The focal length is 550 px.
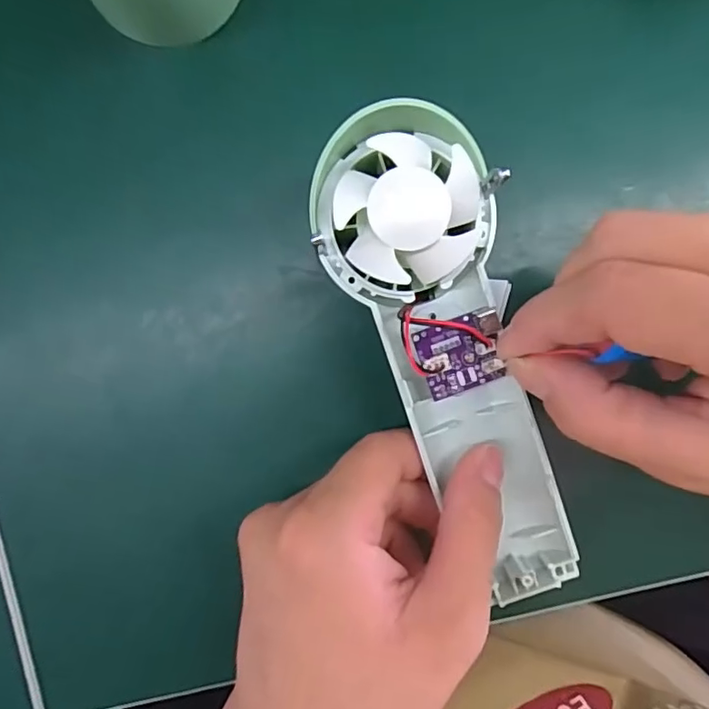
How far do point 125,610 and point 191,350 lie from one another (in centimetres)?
16.0

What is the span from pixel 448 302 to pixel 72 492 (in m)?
0.213

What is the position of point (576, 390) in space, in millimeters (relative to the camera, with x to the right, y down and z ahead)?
(66, 11, 164)

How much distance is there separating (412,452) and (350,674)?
0.071 m

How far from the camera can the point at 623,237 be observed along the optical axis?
145 mm

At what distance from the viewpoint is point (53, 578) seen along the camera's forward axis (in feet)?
0.904

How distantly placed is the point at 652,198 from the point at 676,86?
48 mm

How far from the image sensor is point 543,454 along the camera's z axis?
7.66 inches

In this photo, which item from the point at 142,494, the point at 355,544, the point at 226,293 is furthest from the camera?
the point at 226,293

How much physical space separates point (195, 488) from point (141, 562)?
5.5cm

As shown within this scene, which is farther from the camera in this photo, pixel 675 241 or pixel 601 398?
pixel 601 398

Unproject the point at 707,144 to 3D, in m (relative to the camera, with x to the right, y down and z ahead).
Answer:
(0.142, -0.085, 0.221)

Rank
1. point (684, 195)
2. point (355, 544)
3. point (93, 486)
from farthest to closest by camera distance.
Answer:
1. point (93, 486)
2. point (684, 195)
3. point (355, 544)

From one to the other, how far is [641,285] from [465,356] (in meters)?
0.067

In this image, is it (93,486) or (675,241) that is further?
(93,486)

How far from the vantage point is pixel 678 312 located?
13.2 centimetres

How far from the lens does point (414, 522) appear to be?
8.05 inches

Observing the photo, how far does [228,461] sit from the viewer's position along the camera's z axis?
0.387m

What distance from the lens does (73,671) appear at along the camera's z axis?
0.973ft

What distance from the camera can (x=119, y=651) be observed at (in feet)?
1.067

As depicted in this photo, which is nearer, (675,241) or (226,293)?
(675,241)

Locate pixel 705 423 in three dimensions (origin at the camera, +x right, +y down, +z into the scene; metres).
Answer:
(0.097, 0.019, 0.151)

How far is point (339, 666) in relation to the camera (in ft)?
0.500
